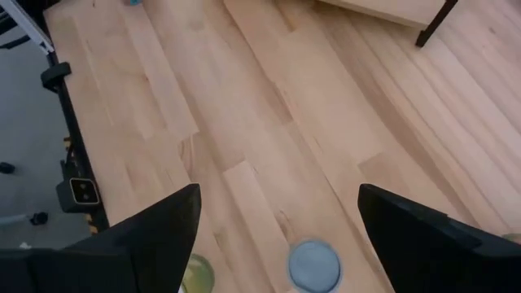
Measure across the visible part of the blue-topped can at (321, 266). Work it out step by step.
Real span ≈ 6.1 cm
Endpoints: (287, 266), (340, 266)
Apparent span = 340 − 287 = 53 px
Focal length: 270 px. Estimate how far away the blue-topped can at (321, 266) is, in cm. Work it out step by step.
Depth = focal length × real span ÷ apparent span = 270 × 6.1 ÷ 53 = 31.1 cm
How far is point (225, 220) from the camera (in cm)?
39.2
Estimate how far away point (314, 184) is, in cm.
38.4
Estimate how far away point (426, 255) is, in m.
0.071
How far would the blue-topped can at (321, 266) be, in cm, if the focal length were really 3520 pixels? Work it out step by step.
Depth = focal length × real span ÷ apparent span = 3520 × 6.1 ÷ 53 = 405.1 cm
